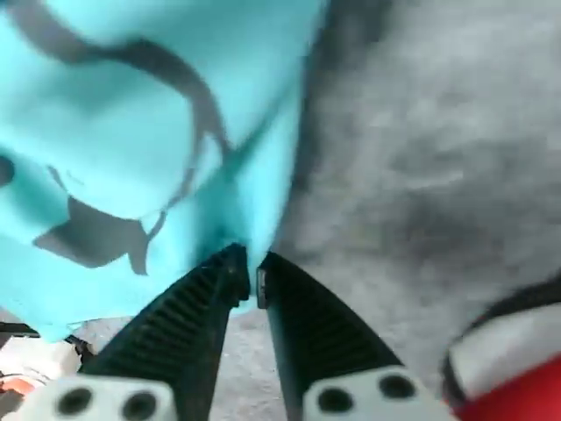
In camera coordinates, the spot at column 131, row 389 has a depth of 3.0 inches.
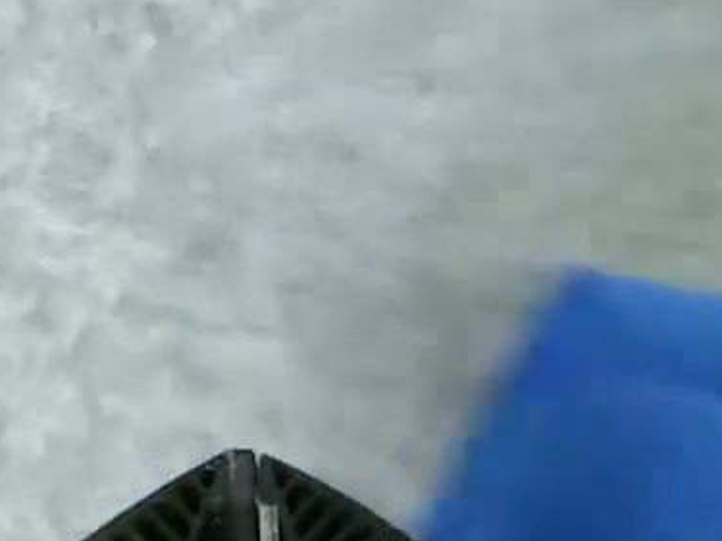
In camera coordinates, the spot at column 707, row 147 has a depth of 5.4 inches.
